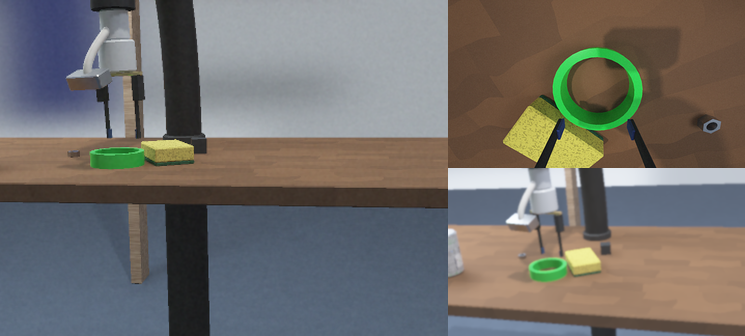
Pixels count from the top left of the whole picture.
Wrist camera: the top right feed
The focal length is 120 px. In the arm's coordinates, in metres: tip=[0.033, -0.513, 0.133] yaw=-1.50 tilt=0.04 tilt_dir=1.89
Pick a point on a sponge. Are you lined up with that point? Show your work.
Sponge: pixel (539, 130)
Where the gripper would land: (597, 100)
Error right in the image ≈ -0.065 m
Error up in the image ≈ -0.023 m
Image right, in the arm's axes = (cos(yaw), sin(yaw)) = (cos(-1.50), sin(-1.50)) = (0.071, -0.997)
Image up, in the arm's axes = (-sin(yaw), cos(yaw)) = (0.997, 0.071)
Move = error right × image right + error up × image up = -0.065 × (0.071, -0.997) + (-0.023) × (0.997, 0.071) = (-0.028, 0.063) m
New position = tip + move = (0.033, -0.513) + (-0.028, 0.063) = (0.005, -0.450) m
Distance to move = √((-0.028)² + 0.063²) = 0.069 m
Lined up (within 0.02 m)? 0.069 ≥ 0.02, so no
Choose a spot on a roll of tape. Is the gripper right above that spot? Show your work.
Roll of tape: pixel (593, 117)
Where the gripper would land: (597, 100)
Error right in the image ≈ -0.004 m
Error up in the image ≈ -0.018 m
Image right, in the arm's axes = (cos(yaw), sin(yaw)) = (cos(-1.50), sin(-1.50)) = (0.071, -0.997)
Image up, in the arm's axes = (-sin(yaw), cos(yaw)) = (0.997, 0.071)
Move = error right × image right + error up × image up = -0.004 × (0.071, -0.997) + (-0.018) × (0.997, 0.071) = (-0.018, 0.003) m
New position = tip + move = (0.033, -0.513) + (-0.018, 0.003) = (0.015, -0.510) m
Distance to move = √((-0.018)² + 0.003²) = 0.018 m
Lined up (within 0.02 m)? 0.018 < 0.02, so yes
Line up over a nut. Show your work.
Nut: pixel (710, 126)
Where the gripper would land: (597, 100)
Error right in the image ≈ 0.144 m
Error up in the image ≈ -0.030 m
Image right, in the arm's axes = (cos(yaw), sin(yaw)) = (cos(-1.50), sin(-1.50)) = (0.071, -0.997)
Image up, in the arm's axes = (-sin(yaw), cos(yaw)) = (0.997, 0.071)
Move = error right × image right + error up × image up = 0.144 × (0.071, -0.997) + (-0.030) × (0.997, 0.071) = (-0.020, -0.146) m
New position = tip + move = (0.033, -0.513) + (-0.020, -0.146) = (0.013, -0.659) m
Distance to move = √((-0.020)² + (-0.146)²) = 0.147 m
Lined up to begin with (within 0.02 m)? 0.147 ≥ 0.02, so no
